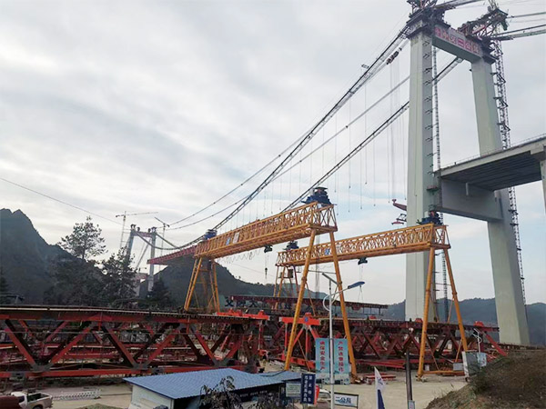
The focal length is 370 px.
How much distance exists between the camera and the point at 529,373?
53.8 feet

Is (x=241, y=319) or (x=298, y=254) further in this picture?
(x=298, y=254)

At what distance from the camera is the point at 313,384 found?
14.5 m

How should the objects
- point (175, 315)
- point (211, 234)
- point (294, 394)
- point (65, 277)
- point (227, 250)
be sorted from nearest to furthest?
point (294, 394) < point (175, 315) < point (227, 250) < point (211, 234) < point (65, 277)

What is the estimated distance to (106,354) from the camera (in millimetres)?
26438

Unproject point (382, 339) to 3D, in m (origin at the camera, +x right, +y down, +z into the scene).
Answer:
(11.55, 14.23, 39.03)

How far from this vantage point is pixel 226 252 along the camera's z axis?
1855 inches

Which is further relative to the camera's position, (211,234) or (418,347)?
(211,234)

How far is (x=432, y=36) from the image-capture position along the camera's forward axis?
54.6 m

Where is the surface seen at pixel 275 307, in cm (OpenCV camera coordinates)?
(33, 1484, 5325)

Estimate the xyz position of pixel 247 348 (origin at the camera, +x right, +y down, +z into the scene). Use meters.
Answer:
(-1.80, 10.38, 26.67)

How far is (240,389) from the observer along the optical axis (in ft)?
47.1

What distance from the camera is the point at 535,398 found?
1449 centimetres

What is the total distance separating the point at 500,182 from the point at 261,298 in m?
39.7

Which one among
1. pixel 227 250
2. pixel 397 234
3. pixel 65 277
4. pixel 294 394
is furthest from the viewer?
pixel 65 277

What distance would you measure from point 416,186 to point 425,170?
8.46 feet

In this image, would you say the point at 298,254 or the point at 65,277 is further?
the point at 65,277

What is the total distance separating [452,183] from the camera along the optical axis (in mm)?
54219

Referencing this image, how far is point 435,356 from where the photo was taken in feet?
131

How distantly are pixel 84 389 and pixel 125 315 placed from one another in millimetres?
4312

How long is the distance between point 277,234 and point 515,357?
2001cm

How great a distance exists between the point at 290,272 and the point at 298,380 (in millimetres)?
38865

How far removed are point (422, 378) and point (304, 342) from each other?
10.2 m
